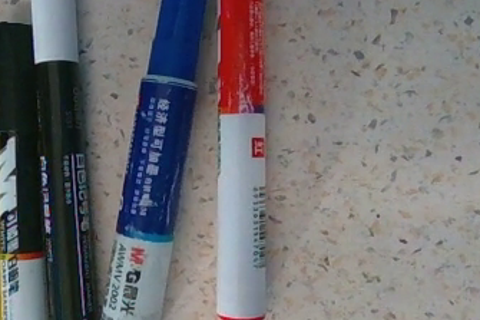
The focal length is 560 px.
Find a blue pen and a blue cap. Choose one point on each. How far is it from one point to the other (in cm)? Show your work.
Blue pen: pixel (142, 253), depth ≈ 17.7 cm
Blue cap: pixel (176, 42), depth ≈ 17.6 cm
Difference across the image ≈ 6.7 cm
Depth difference = 17.7 − 17.6 = 0.1 cm
Distance = √(difference across the image² + depth difference²) = √(6.7² + 0.1²) = 6.7 cm
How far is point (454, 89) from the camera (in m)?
0.171
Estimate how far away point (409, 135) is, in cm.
17.4
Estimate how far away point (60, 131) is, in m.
0.188
